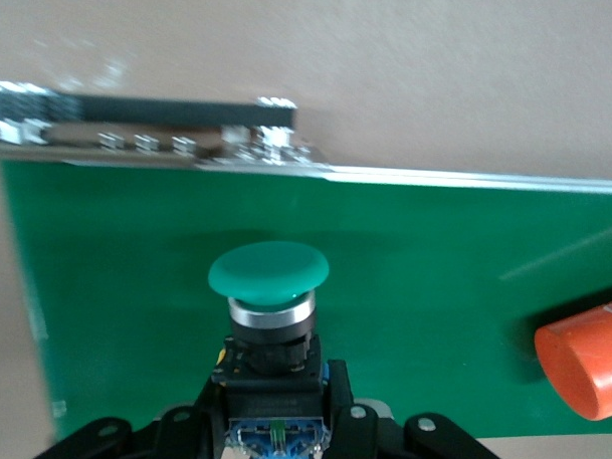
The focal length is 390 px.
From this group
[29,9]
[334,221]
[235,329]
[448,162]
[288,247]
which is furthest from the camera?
[448,162]

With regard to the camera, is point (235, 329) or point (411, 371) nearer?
point (235, 329)

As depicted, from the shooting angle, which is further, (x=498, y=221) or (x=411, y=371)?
(x=411, y=371)

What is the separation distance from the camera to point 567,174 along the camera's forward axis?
0.825 ft

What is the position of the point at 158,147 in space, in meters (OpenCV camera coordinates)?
(-0.061, -0.034, 0.161)

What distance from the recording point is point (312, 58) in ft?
0.694

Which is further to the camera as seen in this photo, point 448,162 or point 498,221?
point 448,162

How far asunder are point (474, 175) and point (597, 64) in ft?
0.302

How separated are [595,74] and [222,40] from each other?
0.713 feet

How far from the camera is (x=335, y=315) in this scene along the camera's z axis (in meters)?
0.185

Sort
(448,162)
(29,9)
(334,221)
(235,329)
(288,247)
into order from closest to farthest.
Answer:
1. (235,329)
2. (288,247)
3. (334,221)
4. (29,9)
5. (448,162)

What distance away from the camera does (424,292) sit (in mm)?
185

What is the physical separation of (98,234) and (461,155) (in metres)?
0.204

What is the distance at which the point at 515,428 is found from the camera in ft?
0.725

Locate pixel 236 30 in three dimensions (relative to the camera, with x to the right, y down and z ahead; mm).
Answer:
(-36, -104, 203)

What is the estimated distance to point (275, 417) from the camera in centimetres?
12.8

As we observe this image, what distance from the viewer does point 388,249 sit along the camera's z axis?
176 millimetres

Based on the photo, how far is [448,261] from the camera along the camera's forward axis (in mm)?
181

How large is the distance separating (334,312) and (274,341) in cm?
6.5

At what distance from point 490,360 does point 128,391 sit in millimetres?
186

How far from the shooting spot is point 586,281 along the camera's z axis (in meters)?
0.193

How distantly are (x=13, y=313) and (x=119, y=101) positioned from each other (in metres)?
0.175

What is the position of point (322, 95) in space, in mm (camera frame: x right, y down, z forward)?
(9, -75, 219)
